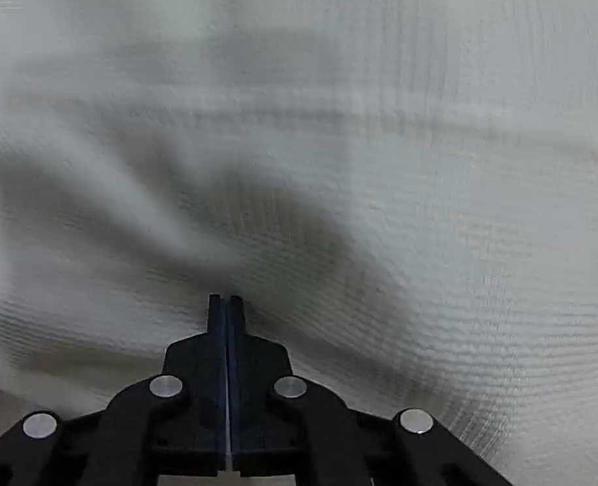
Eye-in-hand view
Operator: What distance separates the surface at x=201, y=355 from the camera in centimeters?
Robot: 9.5 cm
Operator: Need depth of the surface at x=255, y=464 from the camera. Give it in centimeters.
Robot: 7.1 cm
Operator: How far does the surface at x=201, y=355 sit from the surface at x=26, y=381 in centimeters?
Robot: 13.5 cm
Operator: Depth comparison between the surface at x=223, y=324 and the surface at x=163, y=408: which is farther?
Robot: The surface at x=223, y=324
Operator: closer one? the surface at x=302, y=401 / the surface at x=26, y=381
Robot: The surface at x=302, y=401
